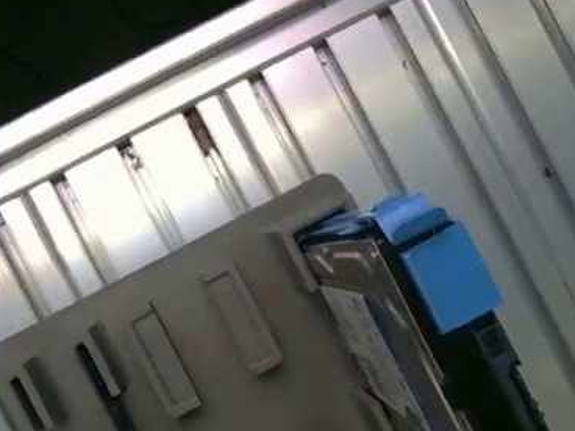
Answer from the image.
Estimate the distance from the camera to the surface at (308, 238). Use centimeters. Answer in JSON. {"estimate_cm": 29.0}
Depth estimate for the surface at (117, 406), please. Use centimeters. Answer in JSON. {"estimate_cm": 29.6}
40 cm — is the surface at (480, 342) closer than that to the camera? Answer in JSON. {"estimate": true}
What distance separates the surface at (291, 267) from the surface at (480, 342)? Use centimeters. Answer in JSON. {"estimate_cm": 14.7}
